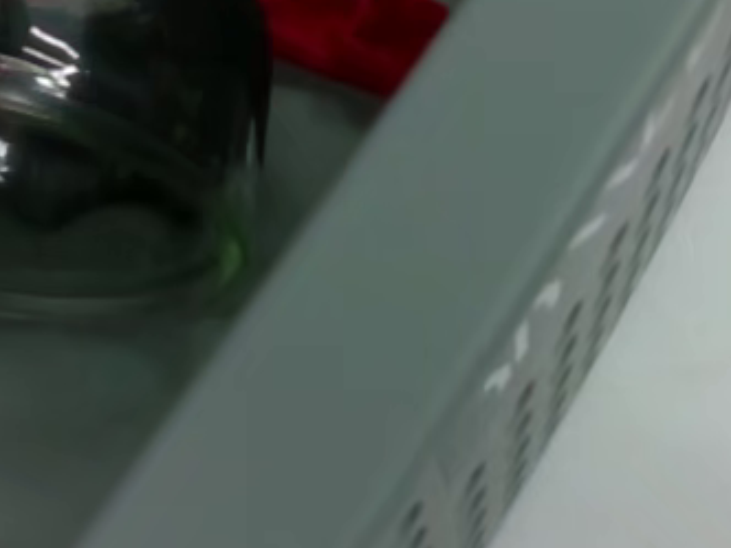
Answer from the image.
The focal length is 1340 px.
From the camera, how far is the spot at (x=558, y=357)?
14.6cm or so.
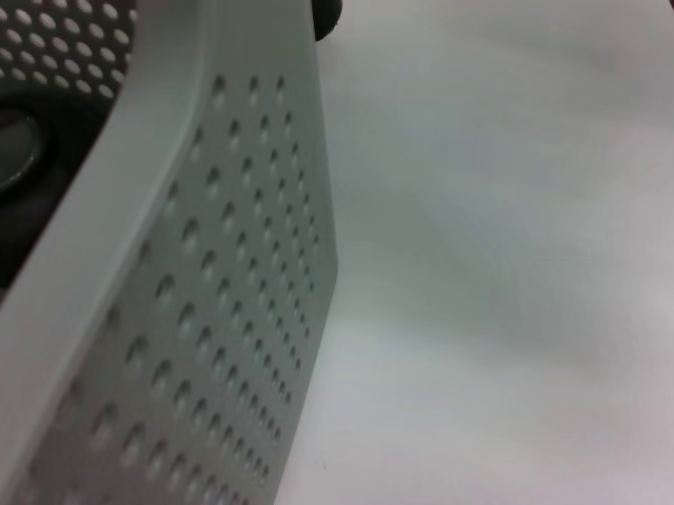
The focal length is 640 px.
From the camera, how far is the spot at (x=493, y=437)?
20.5cm or so.
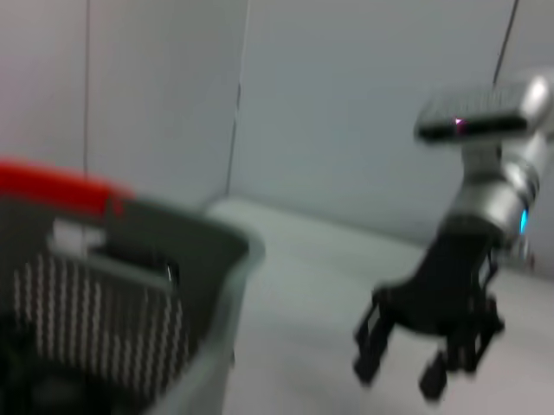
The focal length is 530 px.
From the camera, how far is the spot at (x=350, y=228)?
87.0cm or so.
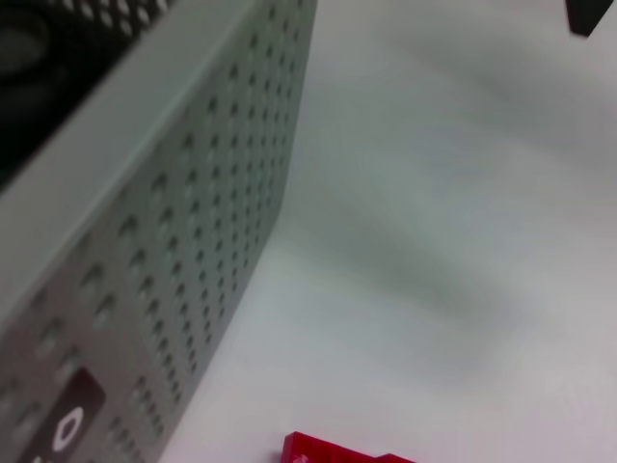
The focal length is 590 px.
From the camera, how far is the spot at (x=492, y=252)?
25.5cm or so.
